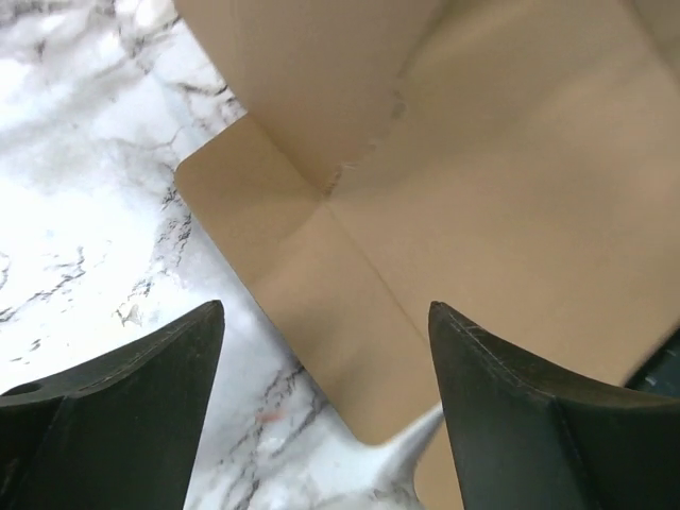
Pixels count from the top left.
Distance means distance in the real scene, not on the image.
The vector from the spot at pixel (595, 137) to the spot at pixel (475, 21) has a length of 10.8cm.
From the camera's viewpoint, the farther of the spot at pixel (372, 320) and the spot at pixel (92, 370) is the spot at pixel (372, 320).
Between the spot at pixel (595, 137) and the spot at pixel (71, 27), the nearer to the camera turns out to be the spot at pixel (71, 27).
Of the pair the spot at pixel (475, 21) and the spot at pixel (132, 493), the one farther out is the spot at pixel (475, 21).
The distance from the spot at pixel (71, 27) to the spot at pixel (92, 370) is 18.2cm.
